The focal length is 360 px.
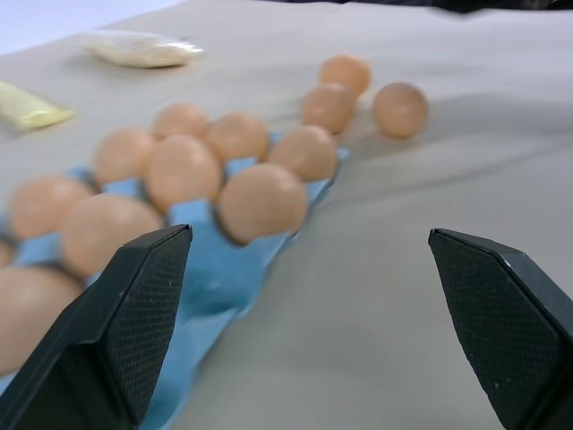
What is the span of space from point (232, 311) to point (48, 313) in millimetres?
65

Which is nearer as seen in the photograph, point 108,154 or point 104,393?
point 104,393

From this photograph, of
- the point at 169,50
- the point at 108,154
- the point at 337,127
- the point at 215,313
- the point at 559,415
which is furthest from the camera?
the point at 169,50

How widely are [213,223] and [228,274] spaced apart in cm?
2.8

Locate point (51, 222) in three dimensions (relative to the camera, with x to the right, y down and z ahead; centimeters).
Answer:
(-10.8, 0.3, 16.2)

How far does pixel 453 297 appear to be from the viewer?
9.0cm

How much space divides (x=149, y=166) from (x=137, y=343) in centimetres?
14.2

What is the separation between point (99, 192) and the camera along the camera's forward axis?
196 mm

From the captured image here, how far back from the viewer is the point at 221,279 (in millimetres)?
155

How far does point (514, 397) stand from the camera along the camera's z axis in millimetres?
67

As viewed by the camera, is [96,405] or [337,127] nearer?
[96,405]

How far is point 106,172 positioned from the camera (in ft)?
0.644

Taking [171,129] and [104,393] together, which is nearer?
[104,393]

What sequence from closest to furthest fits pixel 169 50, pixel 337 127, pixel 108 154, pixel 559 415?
pixel 559 415 → pixel 108 154 → pixel 337 127 → pixel 169 50

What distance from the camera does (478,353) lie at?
3.05 inches

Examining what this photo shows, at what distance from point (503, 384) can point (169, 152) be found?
17.2 centimetres

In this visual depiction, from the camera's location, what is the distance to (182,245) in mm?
95

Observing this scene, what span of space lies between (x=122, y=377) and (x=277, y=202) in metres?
0.112

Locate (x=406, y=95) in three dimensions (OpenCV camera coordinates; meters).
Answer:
(0.089, -0.089, 0.259)

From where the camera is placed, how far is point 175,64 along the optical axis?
1.477 feet

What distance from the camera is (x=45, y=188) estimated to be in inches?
6.51

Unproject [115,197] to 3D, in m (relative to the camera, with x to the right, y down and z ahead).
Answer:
(-0.074, -0.008, 0.154)
